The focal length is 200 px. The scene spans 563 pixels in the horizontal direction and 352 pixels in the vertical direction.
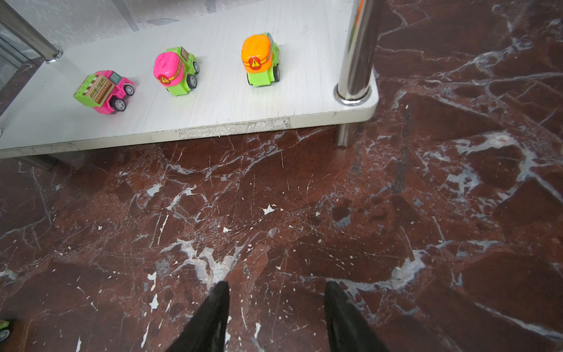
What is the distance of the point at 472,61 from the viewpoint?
23.8 centimetres

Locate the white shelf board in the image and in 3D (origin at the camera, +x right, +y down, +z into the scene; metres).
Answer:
(228, 100), at (-0.047, -0.073, 0.201)

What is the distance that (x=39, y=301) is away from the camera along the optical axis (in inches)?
8.90

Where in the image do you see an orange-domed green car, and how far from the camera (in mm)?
(260, 59), 168 mm

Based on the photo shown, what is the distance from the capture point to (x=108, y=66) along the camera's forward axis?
0.937 ft

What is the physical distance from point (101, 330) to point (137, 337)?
1.73 inches

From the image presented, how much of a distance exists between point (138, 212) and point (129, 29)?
486mm

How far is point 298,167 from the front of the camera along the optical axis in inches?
8.98

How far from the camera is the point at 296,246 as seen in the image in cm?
19.3

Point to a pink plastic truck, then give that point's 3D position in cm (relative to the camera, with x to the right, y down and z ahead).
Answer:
(103, 91), at (-18.3, -8.7, 21.3)

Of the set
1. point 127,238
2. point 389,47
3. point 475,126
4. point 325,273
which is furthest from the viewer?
point 389,47

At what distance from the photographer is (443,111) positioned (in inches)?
8.61

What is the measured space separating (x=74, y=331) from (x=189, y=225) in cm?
14.8

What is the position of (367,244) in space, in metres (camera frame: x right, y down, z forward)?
(0.085, 0.057, 0.180)

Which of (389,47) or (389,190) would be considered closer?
(389,190)

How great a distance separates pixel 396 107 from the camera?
23.3cm

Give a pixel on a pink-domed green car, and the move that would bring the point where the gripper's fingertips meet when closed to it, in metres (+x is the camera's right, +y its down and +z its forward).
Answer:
(175, 69), offset (-0.096, -0.149, 0.100)

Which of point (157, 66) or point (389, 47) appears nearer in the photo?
point (157, 66)

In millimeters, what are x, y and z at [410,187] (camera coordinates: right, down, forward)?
(133, 10, 193)

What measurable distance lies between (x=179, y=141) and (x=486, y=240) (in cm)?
34.8

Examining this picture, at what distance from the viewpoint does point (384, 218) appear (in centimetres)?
18.6
